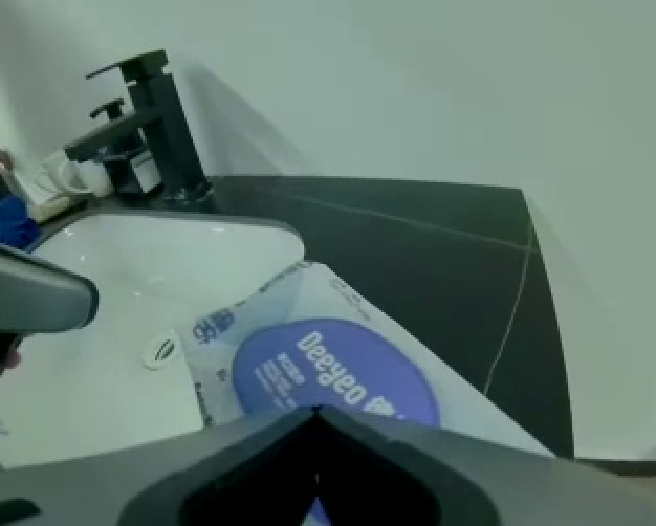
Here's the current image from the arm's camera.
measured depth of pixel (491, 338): 17.6 cm
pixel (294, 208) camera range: 33.2 cm
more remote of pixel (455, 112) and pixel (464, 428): pixel (455, 112)
